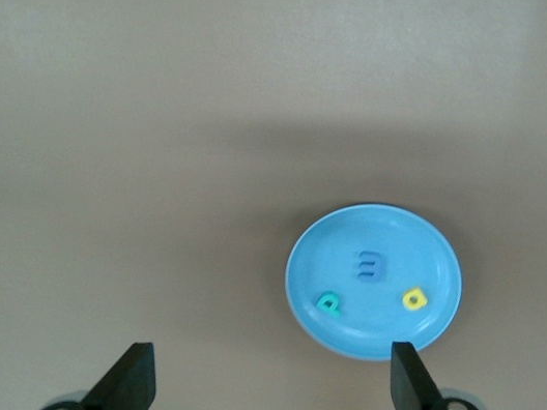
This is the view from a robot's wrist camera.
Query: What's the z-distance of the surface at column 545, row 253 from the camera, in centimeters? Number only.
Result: 42
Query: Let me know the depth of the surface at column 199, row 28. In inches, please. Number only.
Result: 17
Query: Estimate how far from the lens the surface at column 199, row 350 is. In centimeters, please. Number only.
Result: 56
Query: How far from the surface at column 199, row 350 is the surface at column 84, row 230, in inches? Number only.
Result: 9
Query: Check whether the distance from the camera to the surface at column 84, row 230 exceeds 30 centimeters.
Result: Yes
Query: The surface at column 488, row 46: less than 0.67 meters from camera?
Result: Yes
